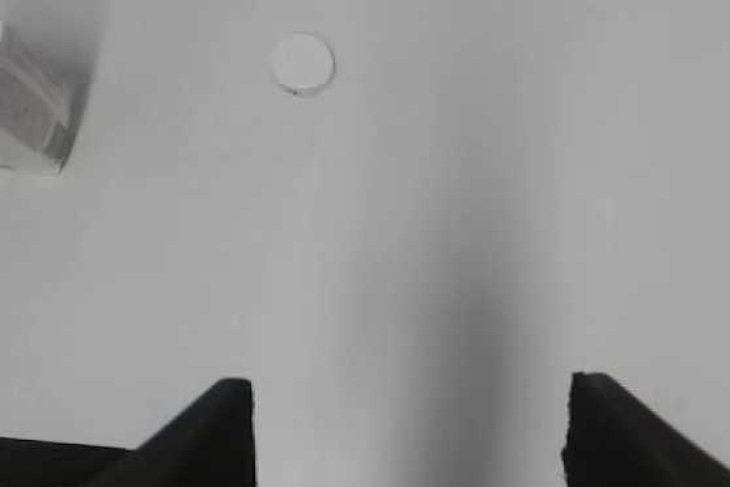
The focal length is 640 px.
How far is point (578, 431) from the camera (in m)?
0.12
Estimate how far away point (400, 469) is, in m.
0.37
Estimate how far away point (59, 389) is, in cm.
36.3
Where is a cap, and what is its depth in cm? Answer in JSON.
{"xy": [302, 62], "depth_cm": 40.6}
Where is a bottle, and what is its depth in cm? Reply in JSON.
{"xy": [29, 110], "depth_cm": 33.6}
